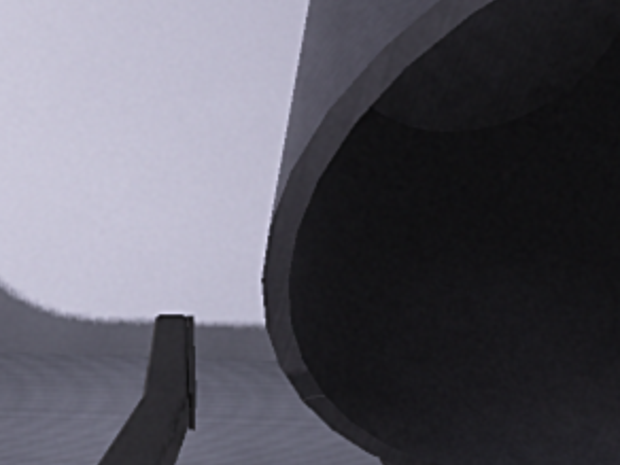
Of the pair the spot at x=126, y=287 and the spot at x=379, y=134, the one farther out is the spot at x=126, y=287.
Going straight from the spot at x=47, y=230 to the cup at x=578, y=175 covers 112 millimetres.
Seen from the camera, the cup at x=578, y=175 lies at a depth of 152 millimetres.
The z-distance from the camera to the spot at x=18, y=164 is 164 millimetres.
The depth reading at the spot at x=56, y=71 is 152 millimetres.
